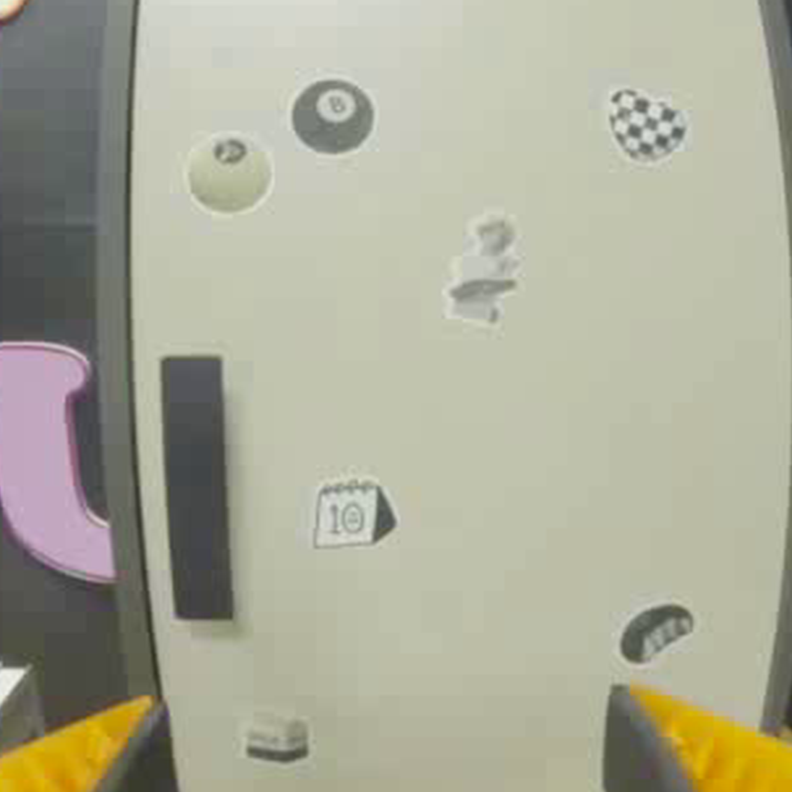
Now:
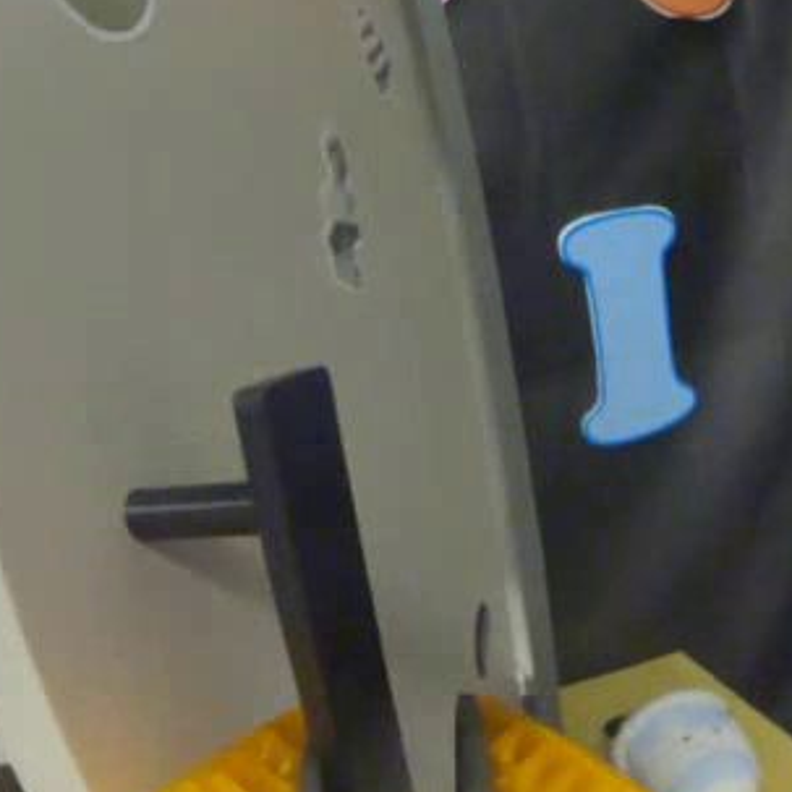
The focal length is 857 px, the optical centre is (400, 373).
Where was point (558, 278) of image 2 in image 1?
hidden
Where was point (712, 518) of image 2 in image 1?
out of view
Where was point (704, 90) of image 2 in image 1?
out of view
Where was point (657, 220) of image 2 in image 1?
out of view
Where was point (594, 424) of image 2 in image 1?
hidden
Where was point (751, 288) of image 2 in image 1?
out of view
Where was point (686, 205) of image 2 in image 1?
out of view
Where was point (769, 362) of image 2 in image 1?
out of view
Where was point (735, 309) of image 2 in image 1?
out of view
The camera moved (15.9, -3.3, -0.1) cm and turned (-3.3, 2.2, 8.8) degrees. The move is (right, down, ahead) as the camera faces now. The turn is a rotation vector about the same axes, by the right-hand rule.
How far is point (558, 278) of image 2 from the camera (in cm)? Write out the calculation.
Same point in image 1: hidden, so can't triangulate
Depth by eye ≈ 97.5 cm
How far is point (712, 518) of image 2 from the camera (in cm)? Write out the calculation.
Same point in image 1: out of view, so can't triangulate
Depth by eye ≈ 106.3 cm
